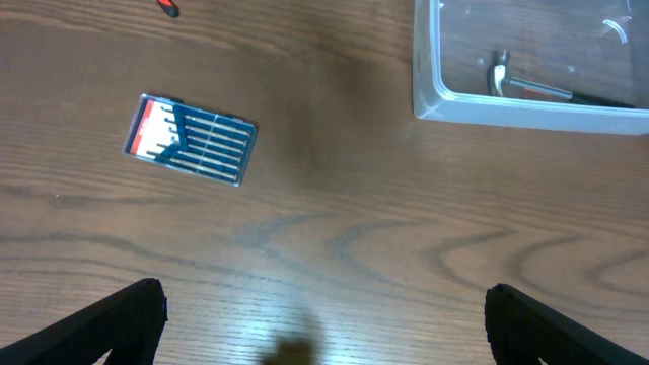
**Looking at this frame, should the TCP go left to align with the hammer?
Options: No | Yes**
No

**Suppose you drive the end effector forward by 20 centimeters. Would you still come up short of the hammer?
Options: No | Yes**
Yes

